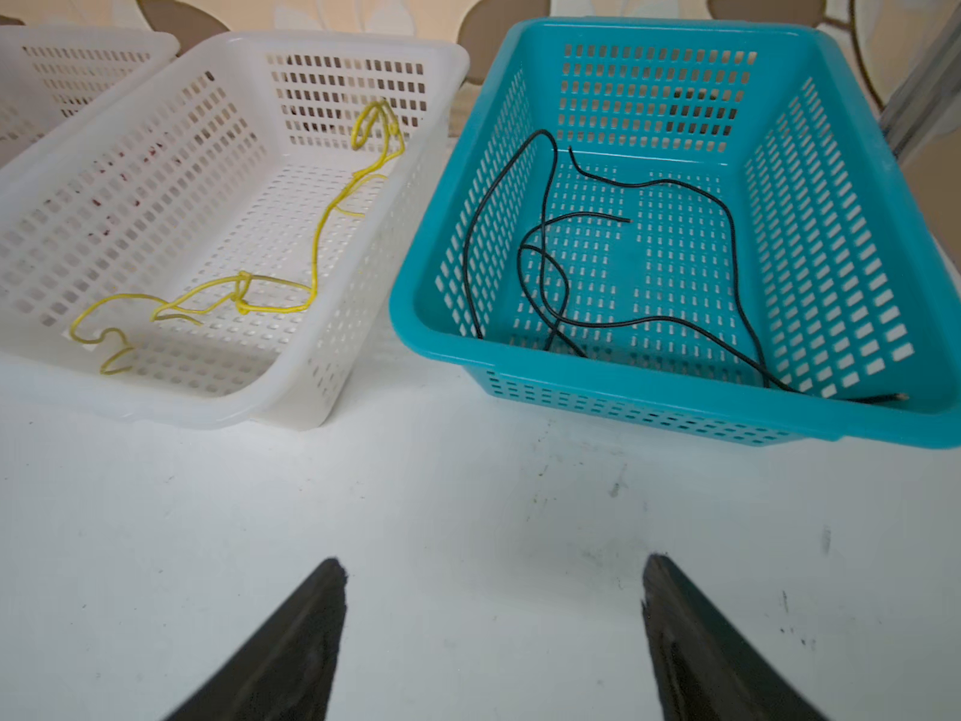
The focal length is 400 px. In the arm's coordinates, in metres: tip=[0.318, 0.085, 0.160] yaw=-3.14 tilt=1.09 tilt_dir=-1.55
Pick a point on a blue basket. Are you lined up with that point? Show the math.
Blue basket: at (730, 109)
Spot straight below the gripper: (503, 624)
Gap right in the picture ~ 0.219 m
Gap up in the picture ~ 0.371 m
Picture right, in the arm's axes = (cos(yaw), sin(yaw)) = (cos(-3.14), sin(-3.14)) = (-1.000, -0.002)
Picture up, in the arm's axes = (-sin(yaw), cos(yaw)) = (0.002, -1.000)
Move = gap right * picture right + gap up * picture up = 0.219 * (-1.000, -0.002) + 0.371 * (0.002, -1.000) = (-0.218, -0.371) m
Target = tip + move = (0.318, 0.085) + (-0.218, -0.371) = (0.100, -0.286) m
Length of the move = sqrt((-0.218)**2 + (-0.371)**2) = 0.430 m
Lined up (within 0.02 m)? 0.430 >= 0.02, so no
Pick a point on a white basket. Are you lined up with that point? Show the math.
White basket: at (190, 188)
Spot straight below the gripper: (503, 624)
Gap right in the picture ~ -0.276 m
Gap up in the picture ~ 0.310 m
Picture right, in the arm's axes = (cos(yaw), sin(yaw)) = (cos(-3.14), sin(-3.14)) = (-1.000, -0.002)
Picture up, in the arm's axes = (-sin(yaw), cos(yaw)) = (0.002, -1.000)
Move = gap right * picture right + gap up * picture up = -0.276 * (-1.000, -0.002) + 0.310 * (0.002, -1.000) = (0.277, -0.309) m
Target = tip + move = (0.318, 0.085) + (0.277, -0.309) = (0.595, -0.224) m
Length of the move = sqrt(0.277**2 + (-0.309)**2) = 0.415 m
Lined up (within 0.02 m)? 0.415 >= 0.02, so no
